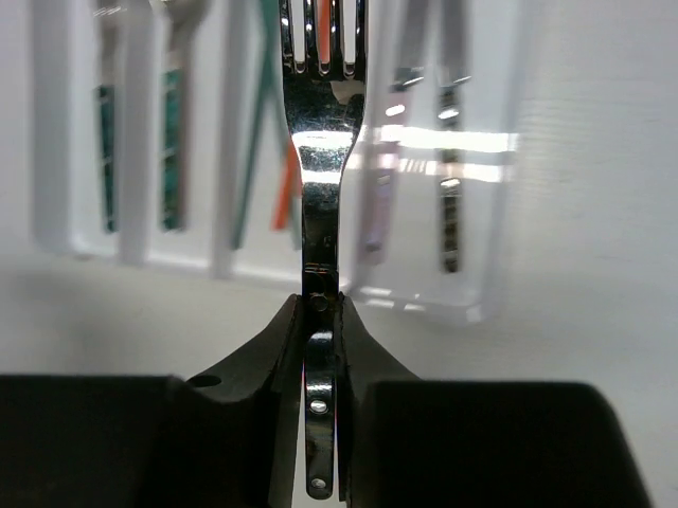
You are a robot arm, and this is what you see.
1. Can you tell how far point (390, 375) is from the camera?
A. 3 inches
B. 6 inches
A. 3 inches
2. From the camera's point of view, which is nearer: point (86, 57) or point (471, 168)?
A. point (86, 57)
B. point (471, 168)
B. point (471, 168)
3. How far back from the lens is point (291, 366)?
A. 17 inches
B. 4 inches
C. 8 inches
B. 4 inches
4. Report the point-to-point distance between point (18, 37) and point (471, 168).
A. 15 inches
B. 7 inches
A. 15 inches
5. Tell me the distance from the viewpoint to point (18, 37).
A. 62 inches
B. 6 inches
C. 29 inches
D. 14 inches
D. 14 inches
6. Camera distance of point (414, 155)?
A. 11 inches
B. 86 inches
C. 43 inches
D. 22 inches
A. 11 inches
